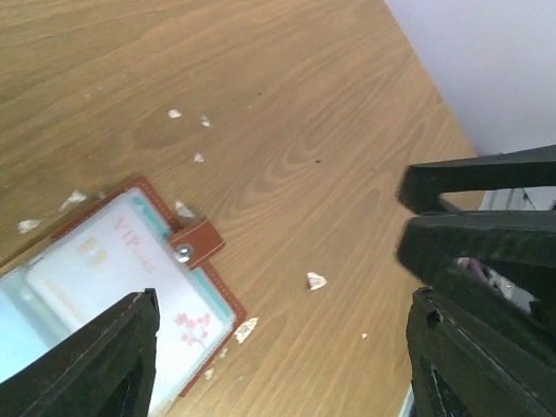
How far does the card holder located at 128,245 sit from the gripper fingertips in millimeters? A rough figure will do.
132 millimetres
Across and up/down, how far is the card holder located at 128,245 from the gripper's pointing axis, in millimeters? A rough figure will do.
left 75 millimetres and down 51 millimetres
